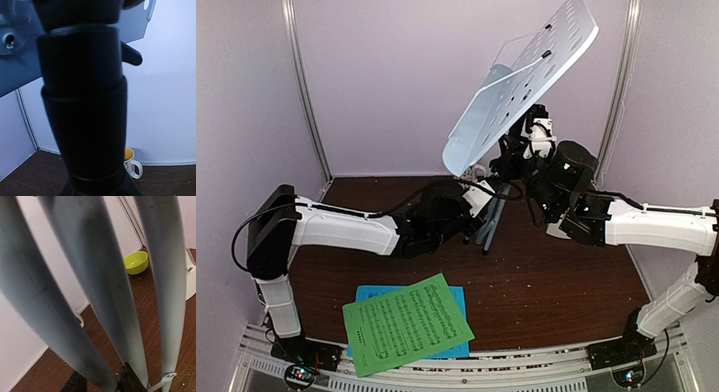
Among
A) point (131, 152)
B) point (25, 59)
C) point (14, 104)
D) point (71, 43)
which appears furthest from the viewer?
point (14, 104)

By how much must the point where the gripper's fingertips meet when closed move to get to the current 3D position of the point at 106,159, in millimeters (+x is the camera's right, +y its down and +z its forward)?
(2, -29, -39)

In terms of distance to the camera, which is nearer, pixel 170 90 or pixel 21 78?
pixel 21 78

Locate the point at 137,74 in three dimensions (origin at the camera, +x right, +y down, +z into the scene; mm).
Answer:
(146, -86, 497)

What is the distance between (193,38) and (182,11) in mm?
108

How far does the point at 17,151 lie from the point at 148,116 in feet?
2.466

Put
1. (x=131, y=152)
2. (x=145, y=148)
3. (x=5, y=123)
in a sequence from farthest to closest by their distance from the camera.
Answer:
(x=5, y=123), (x=145, y=148), (x=131, y=152)

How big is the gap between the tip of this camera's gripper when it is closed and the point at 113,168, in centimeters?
4.2

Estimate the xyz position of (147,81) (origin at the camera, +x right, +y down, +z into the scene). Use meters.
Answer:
(0.183, -0.062, 0.489)

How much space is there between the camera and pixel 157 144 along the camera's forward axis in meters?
0.533

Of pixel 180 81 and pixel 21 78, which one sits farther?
pixel 180 81

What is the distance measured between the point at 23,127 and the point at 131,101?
0.667 m

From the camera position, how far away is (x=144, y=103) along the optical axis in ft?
1.683

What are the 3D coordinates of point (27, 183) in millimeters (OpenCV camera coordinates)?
(-329, 403, 505)

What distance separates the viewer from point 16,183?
1.641 feet

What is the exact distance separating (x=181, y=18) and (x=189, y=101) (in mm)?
307

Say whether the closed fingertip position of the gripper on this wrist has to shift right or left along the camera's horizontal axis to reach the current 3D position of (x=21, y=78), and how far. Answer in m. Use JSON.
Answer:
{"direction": "left", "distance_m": 0.045}

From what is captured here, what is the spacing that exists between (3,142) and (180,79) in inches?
35.48

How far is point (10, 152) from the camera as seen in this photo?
647mm

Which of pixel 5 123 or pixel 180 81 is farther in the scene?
pixel 5 123

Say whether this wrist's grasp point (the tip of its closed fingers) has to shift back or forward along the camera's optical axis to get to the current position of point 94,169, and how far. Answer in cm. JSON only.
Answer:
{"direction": "back", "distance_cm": 3.8}

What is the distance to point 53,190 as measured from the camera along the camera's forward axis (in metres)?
0.468

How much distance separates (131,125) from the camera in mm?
557

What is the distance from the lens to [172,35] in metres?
0.407

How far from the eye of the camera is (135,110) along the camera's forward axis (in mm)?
535

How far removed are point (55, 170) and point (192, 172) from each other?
62.8 centimetres

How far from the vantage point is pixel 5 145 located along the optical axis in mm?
628
